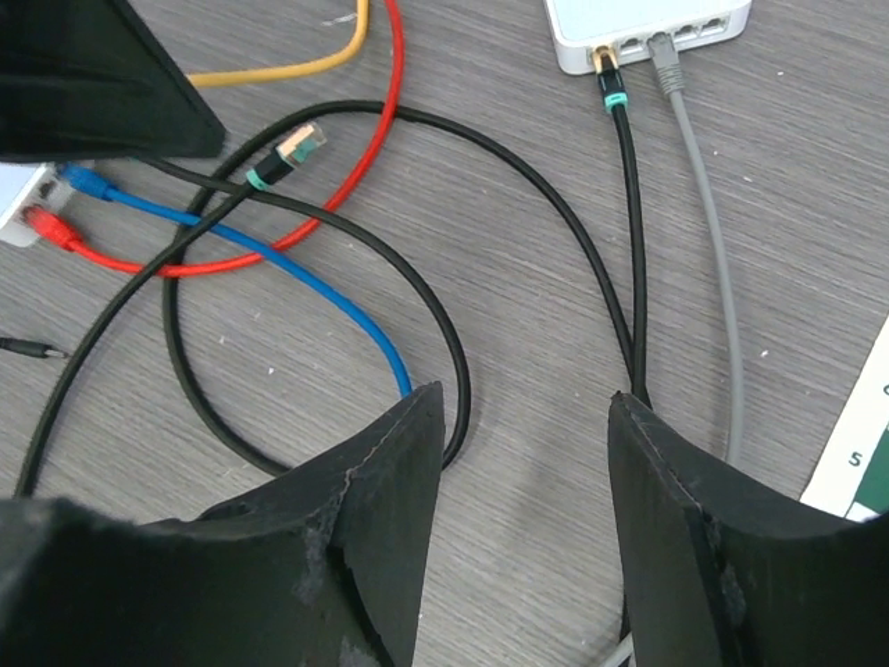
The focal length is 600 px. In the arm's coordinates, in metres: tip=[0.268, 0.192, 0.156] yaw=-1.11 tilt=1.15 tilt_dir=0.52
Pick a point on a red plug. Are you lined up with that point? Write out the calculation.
Red plug: at (54, 229)
Going straight down, the gripper lands at: (564, 449)
Offset right in the picture ≈ -0.283 m
Offset up in the picture ≈ 0.118 m
Picture right, in the arm's axes = (cos(yaw), sin(yaw)) = (cos(-1.11), sin(-1.11)) = (0.445, -0.896)
Picture up, in the arm's axes = (-sin(yaw), cos(yaw)) = (0.896, 0.445)
Move = offset right × picture right + offset up × picture up = -0.283 × (0.445, -0.896) + 0.118 × (0.896, 0.445) = (-0.020, 0.306) m
Target = tip + move = (0.268, 0.192) + (-0.020, 0.306) = (0.248, 0.498) m
Distance to move = √((-0.020)² + 0.306²) = 0.307 m
Lined up (within 0.02 m)? 0.307 ≥ 0.02, so no
